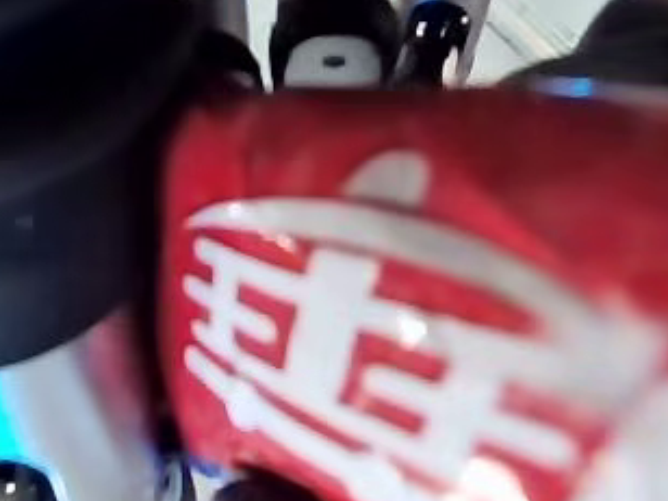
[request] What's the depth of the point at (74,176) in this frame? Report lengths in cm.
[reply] 7.6 cm
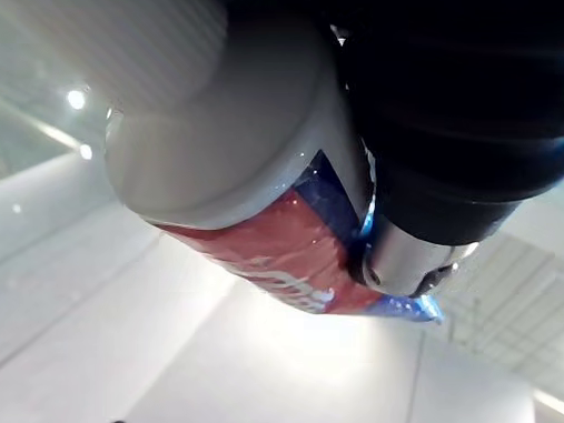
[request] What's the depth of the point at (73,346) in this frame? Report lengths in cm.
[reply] 116.5 cm
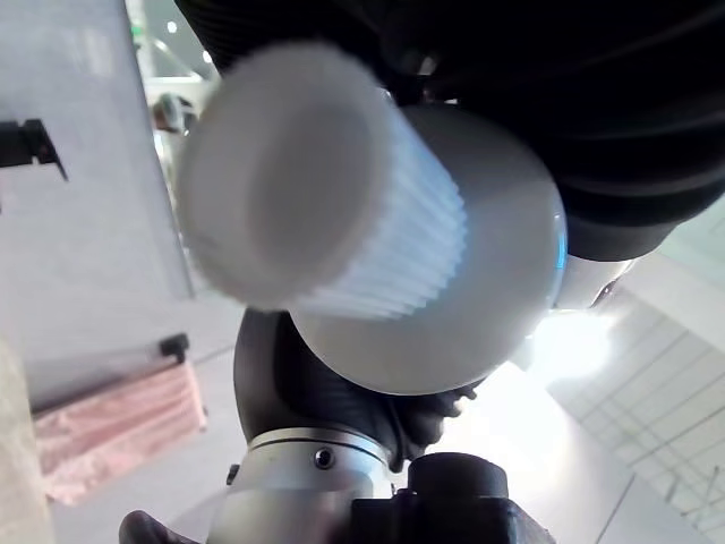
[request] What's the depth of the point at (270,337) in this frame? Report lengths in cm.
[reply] 12.4 cm
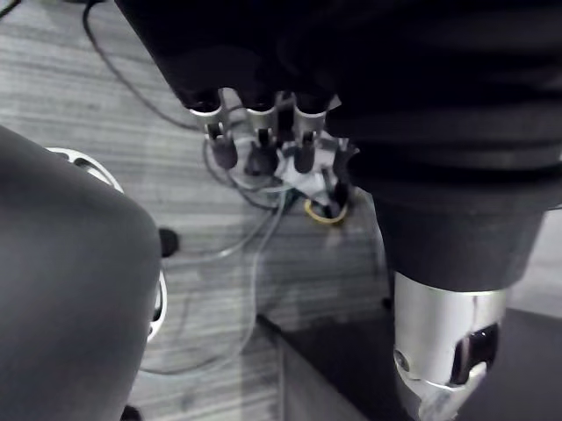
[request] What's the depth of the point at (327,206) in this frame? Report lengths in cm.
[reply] 69.7 cm
